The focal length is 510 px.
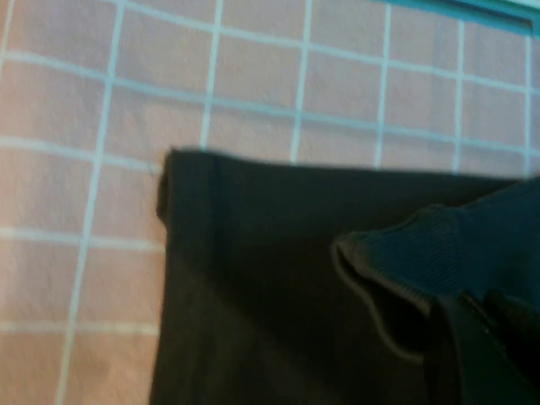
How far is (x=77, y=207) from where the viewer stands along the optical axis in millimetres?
223

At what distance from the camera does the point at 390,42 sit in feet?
0.902

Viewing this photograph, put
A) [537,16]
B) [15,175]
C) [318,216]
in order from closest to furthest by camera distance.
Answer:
[15,175] → [318,216] → [537,16]

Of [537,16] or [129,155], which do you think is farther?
[537,16]

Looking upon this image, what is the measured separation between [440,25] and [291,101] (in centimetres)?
10.1

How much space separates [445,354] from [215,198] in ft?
0.487

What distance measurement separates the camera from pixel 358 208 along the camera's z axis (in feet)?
0.834

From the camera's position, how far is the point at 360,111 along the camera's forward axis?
0.265 meters

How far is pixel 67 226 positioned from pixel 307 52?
0.144m

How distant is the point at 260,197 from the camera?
0.244 meters

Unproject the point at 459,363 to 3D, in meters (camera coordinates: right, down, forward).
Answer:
(0.034, 0.029, 0.091)

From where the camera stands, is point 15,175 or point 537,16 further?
point 537,16

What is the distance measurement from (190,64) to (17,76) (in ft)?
0.244

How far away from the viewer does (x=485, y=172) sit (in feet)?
0.921

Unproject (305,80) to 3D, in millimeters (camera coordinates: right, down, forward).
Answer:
(18, -62, 260)

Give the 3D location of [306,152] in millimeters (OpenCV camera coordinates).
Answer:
(19, -25, 255)

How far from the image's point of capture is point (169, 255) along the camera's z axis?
228 mm

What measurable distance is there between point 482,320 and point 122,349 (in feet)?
0.550

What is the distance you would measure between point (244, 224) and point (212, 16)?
10.3 centimetres

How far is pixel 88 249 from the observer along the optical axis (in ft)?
0.733

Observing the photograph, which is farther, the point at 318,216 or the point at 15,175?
the point at 318,216

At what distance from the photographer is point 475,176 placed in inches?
10.82

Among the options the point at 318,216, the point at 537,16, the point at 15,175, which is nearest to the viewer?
the point at 15,175
